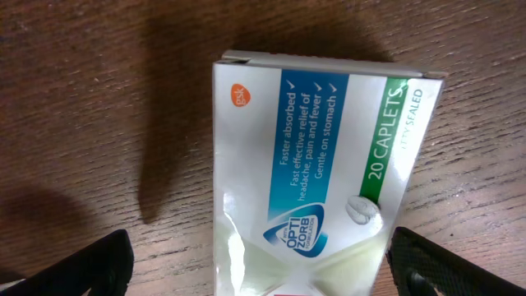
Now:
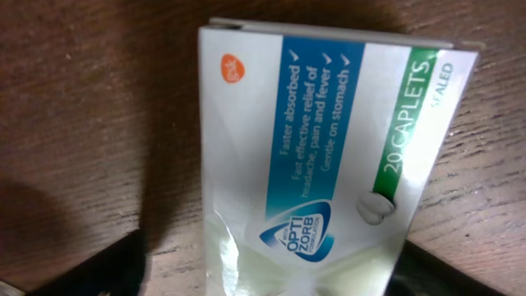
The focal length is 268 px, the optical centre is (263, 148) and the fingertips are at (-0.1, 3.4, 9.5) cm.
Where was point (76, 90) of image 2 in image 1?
[102, 108]
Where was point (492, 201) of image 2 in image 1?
[473, 204]
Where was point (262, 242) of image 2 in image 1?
[265, 240]
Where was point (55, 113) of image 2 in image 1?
[82, 127]
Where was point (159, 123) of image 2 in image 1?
[174, 136]
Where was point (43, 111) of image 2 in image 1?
[72, 126]
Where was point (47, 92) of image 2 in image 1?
[76, 109]
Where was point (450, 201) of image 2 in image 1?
[435, 204]
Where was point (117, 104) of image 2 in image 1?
[137, 119]
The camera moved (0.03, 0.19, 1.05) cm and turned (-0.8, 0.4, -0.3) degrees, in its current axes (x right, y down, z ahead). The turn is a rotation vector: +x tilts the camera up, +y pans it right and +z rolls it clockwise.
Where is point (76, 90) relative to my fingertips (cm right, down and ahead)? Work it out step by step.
Match in image 1: (102, 108)
Lens distortion: small
With the camera's turn undone = (102, 108) rotated by (0.8, -0.4, 0.3) degrees = (99, 103)
Parallax in x = 99 - 76 = 23 px
Pixels from centre = 99 - 263 = -164 px
Depth = (focal length * move right - pixels from centre * move ahead) / parallax = (268 * 0.03 - (-164) * 1.05) / 23 = (8.04 - (-172.2)) / 23 = 180.24 / 23 = 7.8 cm
Right of the camera = (x - centre x) * depth / focal length = (76 - 263) * 7.8 / 268 = -5.4 cm
Down from the camera = (y - centre y) * depth / focal length = (90 - 148) * 7.8 / 268 = -1.7 cm
From the fingertips = (right, down, depth) - fingertips = (-5.4, -1.7, 7.8) - (-0.1, 3.4, 9.5) = (-5.3, -5.1, -1.7) cm
Between the fingers? no
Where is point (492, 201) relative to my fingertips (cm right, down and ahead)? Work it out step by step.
Match in image 1: (473, 204)
Lens distortion: small
With the camera's turn undone = (473, 204) rotated by (0.8, -0.4, 0.3) degrees = (469, 201)
Parallax in x = 469 - 492 = -23 px
Pixels from centre = 469 - 263 = 206 px
Depth = (focal length * move right - pixels from centre * move ahead) / parallax = (268 * 0.03 - 206 * 1.05) / (-23) = (8.04 - 216.3) / (-23) = -208.26 / (-23) = 9.1 cm
Right of the camera: about 8.0 cm
Down from the camera: about 1.8 cm
From the fingertips = (right, down, depth) - fingertips = (8.0, 1.8, 9.1) - (-0.1, 3.4, 9.5) = (8.1, -1.6, -0.4) cm
Between the fingers? no
